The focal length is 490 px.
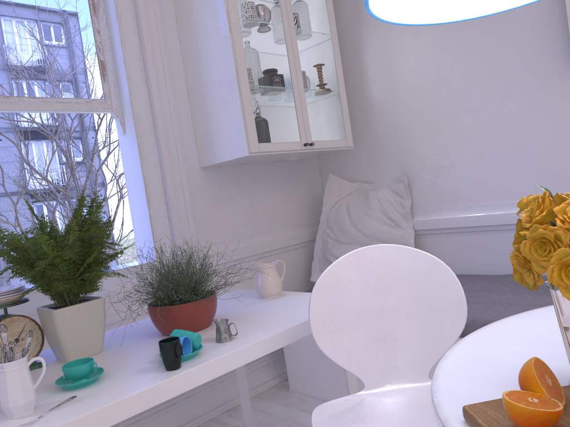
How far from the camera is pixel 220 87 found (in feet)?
7.80

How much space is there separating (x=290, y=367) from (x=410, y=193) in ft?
3.83

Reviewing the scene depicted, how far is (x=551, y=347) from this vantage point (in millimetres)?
1029

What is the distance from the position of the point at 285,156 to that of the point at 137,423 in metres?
1.50

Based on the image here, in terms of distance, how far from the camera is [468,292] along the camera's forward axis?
6.98ft

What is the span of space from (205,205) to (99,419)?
1.56m

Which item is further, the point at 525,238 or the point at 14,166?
the point at 14,166

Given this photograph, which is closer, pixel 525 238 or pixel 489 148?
pixel 525 238

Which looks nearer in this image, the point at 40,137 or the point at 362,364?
the point at 362,364

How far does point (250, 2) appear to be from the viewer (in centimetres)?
238

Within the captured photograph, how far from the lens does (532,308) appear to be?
5.88 ft

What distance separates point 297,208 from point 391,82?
0.92m

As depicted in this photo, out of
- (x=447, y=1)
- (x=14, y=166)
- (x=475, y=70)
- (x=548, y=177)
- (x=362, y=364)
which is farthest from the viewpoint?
(x=14, y=166)

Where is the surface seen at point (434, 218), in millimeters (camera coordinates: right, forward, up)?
(815, 2693, -29)

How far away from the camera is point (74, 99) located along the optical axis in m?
2.28

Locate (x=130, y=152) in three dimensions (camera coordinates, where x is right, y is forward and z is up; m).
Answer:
(-0.76, 2.43, 0.30)

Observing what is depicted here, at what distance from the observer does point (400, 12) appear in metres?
1.24

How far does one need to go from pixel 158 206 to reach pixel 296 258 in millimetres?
969

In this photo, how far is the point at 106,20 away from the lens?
95.2 inches

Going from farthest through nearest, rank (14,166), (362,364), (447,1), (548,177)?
(14,166) > (548,177) > (362,364) > (447,1)

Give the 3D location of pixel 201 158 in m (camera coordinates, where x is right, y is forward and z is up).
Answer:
(-0.43, 2.55, 0.28)

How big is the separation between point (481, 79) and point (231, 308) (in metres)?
1.65

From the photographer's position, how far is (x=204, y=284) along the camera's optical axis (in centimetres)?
181
